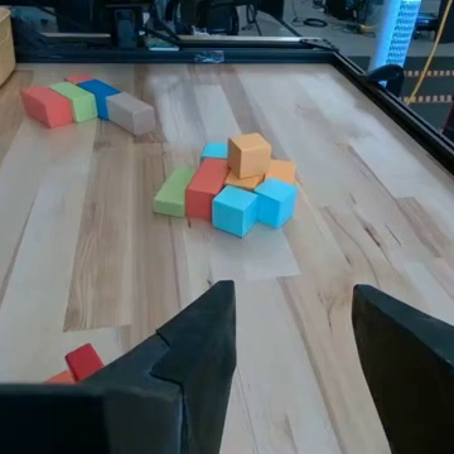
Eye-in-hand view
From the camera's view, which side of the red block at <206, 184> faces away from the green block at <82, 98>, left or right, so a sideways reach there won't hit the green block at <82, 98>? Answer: Right.
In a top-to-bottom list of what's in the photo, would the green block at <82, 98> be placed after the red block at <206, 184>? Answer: No.
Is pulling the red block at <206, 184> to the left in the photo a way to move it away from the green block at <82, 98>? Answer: No.
